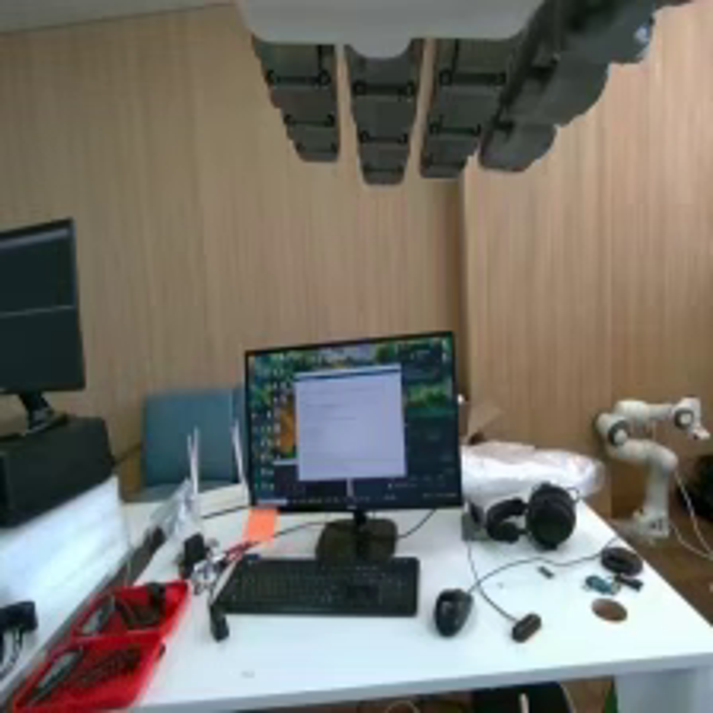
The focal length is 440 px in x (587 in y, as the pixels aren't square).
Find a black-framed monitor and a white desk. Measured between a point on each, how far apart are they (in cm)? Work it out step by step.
Black-framed monitor: at (354, 421), depth ~ 110.5 cm
White desk: at (319, 654), depth ~ 81.0 cm
Gap in the image plane ~ 30.0 cm
Depth gap = 110.5 - 81.0 = 29.5 cm
Distance = sqrt(gap in the image plane**2 + depth gap**2) = sqrt(30.0**2 + 29.5**2) = 42.1 cm
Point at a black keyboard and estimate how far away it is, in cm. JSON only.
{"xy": [319, 587], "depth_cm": 96.2}
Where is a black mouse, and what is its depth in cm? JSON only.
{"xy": [453, 612], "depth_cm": 82.4}
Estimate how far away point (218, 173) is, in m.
2.80
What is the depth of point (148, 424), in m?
2.67
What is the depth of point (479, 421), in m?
2.29
